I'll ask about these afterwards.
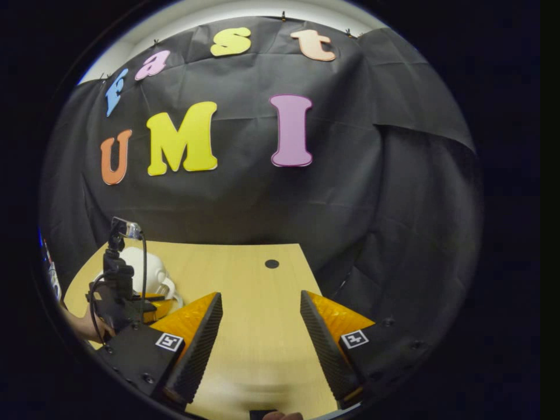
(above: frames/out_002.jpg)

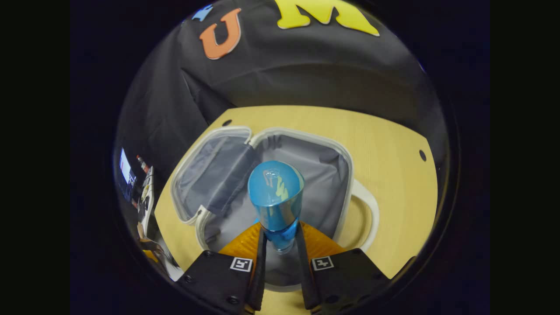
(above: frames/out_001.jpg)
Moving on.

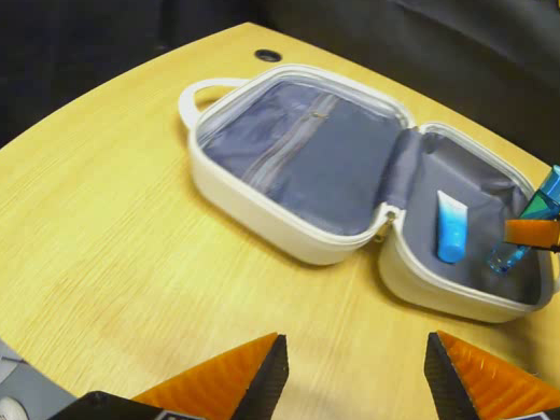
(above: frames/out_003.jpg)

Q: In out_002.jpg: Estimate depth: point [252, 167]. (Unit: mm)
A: About 742mm
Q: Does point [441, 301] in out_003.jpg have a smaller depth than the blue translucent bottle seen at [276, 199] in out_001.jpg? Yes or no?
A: No
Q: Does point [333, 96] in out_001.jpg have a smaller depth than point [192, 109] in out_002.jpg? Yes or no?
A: Yes
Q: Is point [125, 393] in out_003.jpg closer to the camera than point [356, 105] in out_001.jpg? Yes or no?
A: Yes
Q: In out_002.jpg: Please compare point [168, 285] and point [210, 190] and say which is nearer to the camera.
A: Point [168, 285]
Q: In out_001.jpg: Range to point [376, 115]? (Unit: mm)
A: About 457mm
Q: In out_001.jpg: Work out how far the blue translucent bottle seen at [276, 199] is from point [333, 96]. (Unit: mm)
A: About 525mm
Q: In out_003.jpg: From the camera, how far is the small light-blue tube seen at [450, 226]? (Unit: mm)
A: About 363mm
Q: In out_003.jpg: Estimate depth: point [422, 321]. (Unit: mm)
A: About 301mm
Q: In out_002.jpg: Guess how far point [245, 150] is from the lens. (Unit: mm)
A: About 713mm
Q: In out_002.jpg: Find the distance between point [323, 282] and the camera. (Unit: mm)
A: About 1090mm
